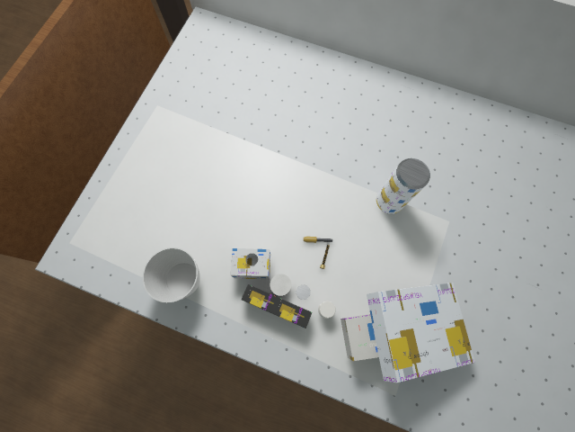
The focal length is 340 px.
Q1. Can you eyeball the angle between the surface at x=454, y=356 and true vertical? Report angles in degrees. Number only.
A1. 68

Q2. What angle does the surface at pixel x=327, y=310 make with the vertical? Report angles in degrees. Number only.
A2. 90

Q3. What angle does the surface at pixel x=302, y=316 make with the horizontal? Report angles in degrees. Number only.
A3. 0

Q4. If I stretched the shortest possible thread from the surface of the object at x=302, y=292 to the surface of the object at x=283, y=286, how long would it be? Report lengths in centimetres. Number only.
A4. 1

